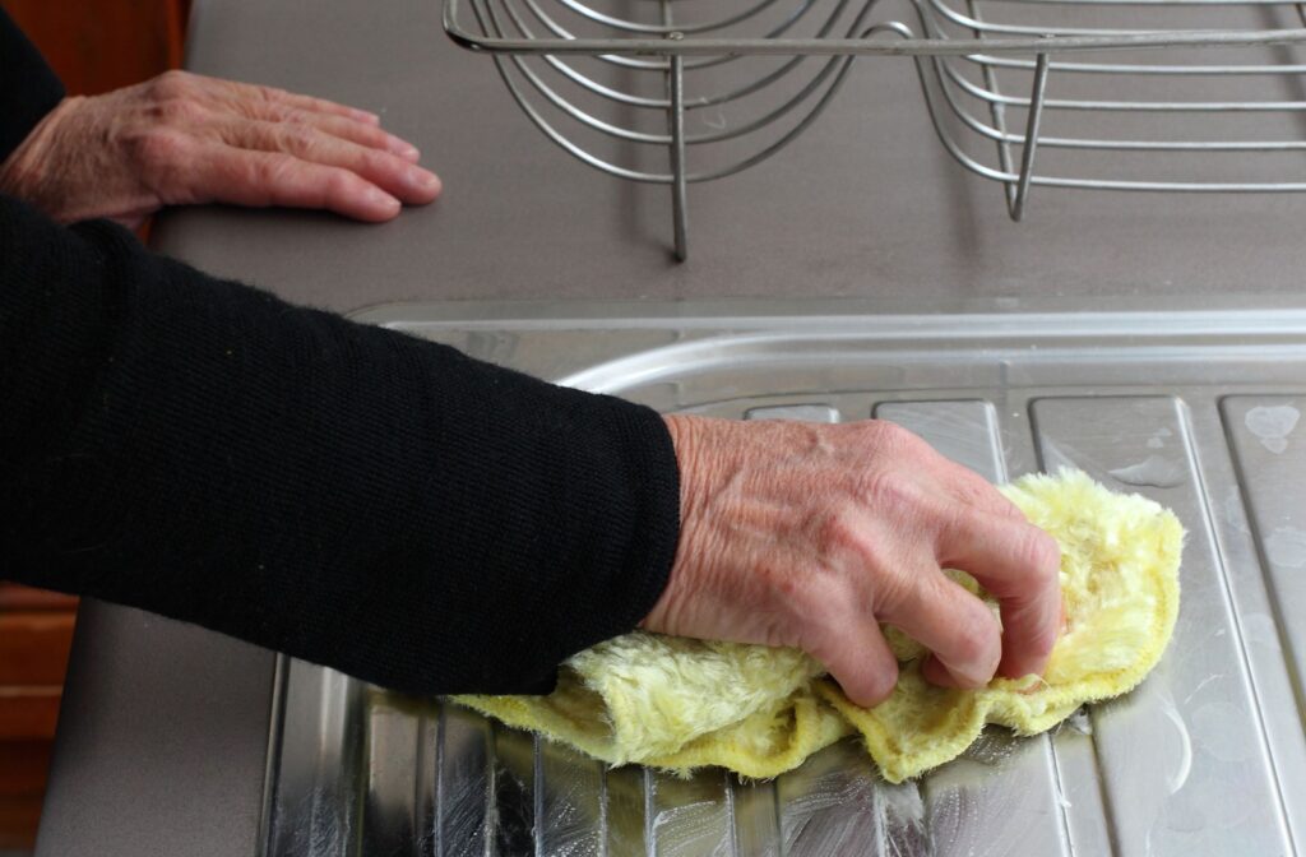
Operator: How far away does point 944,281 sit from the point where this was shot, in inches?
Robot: 32.0 in
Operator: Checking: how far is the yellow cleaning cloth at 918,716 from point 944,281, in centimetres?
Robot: 19.7 cm
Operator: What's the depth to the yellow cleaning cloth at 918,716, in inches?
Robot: 27.3 in
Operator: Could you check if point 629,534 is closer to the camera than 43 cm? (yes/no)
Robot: no
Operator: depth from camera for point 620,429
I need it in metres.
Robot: 0.677 m
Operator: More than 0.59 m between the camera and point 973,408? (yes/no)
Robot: yes
